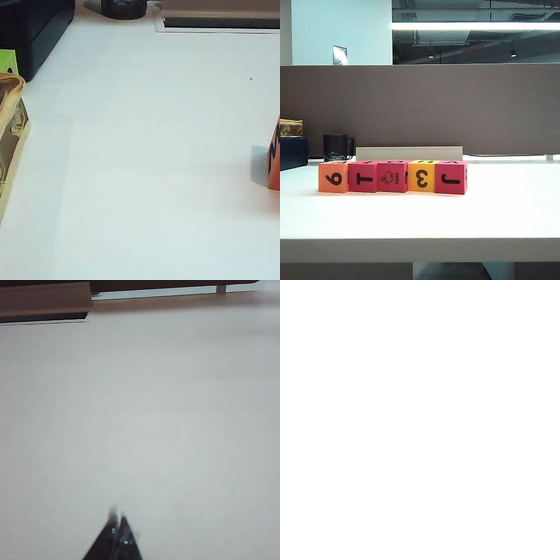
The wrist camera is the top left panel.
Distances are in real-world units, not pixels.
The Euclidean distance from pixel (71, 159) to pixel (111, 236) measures 0.093 m.
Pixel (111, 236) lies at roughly 0.262 m from the camera.
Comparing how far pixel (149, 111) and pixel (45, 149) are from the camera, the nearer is pixel (45, 149).
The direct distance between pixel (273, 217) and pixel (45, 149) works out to 0.195 m.
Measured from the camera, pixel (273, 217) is 0.285 m away.
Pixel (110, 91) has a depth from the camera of 0.434 m.
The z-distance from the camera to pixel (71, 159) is 0.330 m.
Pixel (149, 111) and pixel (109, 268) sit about 0.198 m from each other.
